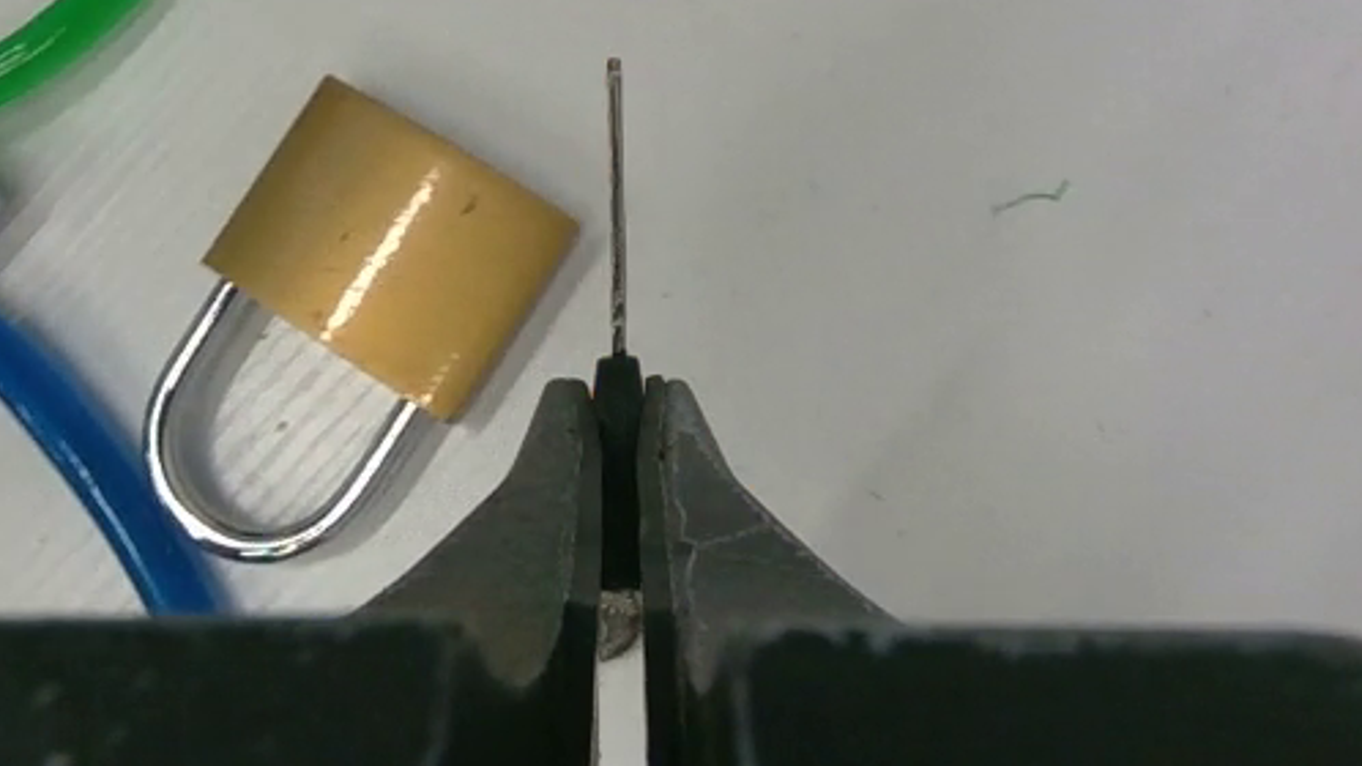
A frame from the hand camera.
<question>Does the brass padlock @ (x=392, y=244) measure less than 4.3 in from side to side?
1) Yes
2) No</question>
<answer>1)</answer>
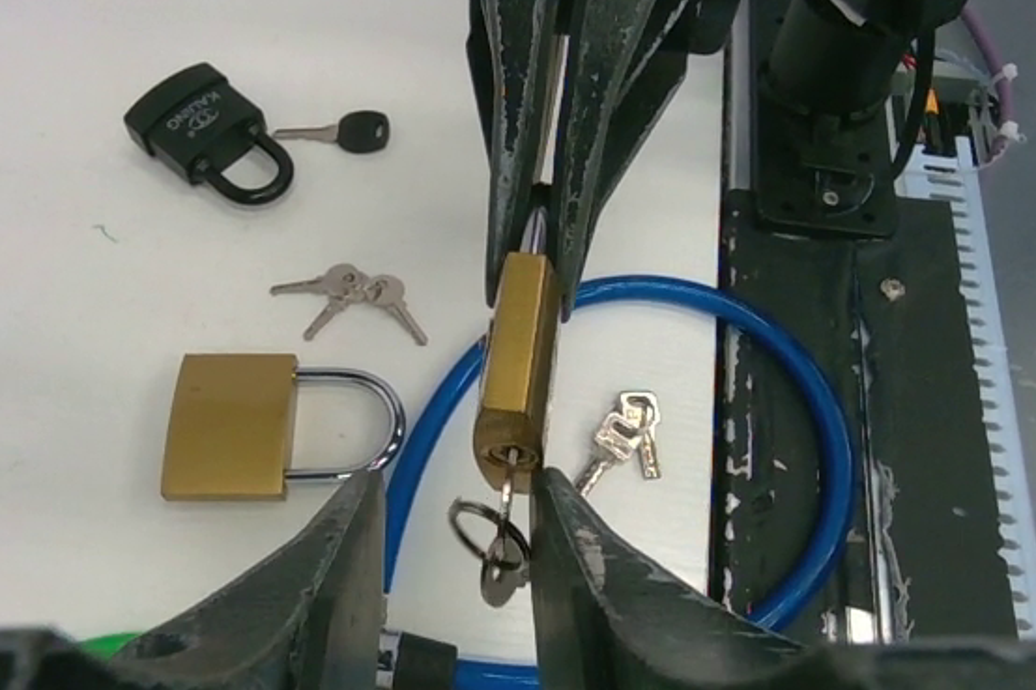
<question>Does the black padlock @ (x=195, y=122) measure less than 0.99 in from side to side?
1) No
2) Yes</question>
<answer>1)</answer>
